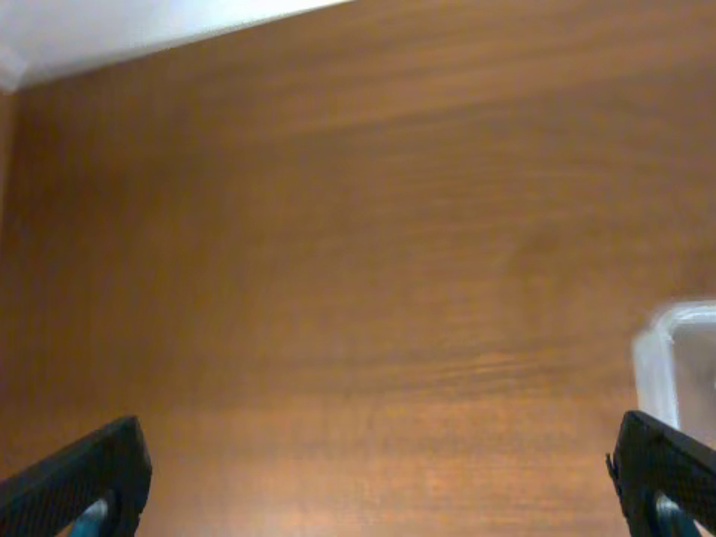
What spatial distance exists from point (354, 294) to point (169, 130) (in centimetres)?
29.7

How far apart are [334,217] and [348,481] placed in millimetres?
245

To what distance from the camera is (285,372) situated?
462mm

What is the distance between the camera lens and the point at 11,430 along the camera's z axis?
537 millimetres

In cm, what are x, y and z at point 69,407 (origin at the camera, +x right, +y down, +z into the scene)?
(-30.2, 14.7, 52.2)

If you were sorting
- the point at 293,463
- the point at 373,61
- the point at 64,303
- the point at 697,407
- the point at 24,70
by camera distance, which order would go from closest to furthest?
the point at 697,407
the point at 293,463
the point at 373,61
the point at 64,303
the point at 24,70

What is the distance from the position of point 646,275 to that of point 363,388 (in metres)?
0.263

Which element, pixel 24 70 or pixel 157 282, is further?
pixel 24 70

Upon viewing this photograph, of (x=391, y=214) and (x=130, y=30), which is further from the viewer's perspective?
(x=130, y=30)

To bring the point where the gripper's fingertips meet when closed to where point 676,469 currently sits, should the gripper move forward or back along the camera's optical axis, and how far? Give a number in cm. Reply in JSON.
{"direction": "back", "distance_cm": 2.2}

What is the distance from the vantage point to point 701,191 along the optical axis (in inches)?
15.41

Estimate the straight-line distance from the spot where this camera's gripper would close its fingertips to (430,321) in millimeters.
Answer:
345

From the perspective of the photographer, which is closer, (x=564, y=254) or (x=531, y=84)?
(x=564, y=254)

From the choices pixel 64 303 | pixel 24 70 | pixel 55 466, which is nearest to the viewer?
pixel 55 466

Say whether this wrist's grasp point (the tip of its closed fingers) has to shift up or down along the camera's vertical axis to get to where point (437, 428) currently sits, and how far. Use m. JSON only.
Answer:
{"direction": "down", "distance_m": 0.104}

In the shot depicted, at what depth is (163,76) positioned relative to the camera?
581 mm

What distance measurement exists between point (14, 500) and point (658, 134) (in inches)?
19.21

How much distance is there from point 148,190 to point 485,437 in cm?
43.8

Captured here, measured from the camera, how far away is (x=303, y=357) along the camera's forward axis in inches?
18.12

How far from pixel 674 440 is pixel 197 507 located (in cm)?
47.5

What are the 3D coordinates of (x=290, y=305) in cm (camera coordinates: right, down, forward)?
(-6.5, 3.6, 47.5)

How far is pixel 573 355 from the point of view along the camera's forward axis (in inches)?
15.52

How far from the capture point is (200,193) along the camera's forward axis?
20.95 inches

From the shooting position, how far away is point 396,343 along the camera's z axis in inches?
17.26

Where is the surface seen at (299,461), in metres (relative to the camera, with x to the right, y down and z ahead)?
(-0.053, 0.175, 0.440)

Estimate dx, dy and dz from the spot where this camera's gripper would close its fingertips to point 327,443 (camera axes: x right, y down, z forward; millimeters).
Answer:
(-32, 124, 342)

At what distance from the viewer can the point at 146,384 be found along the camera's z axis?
1.645ft
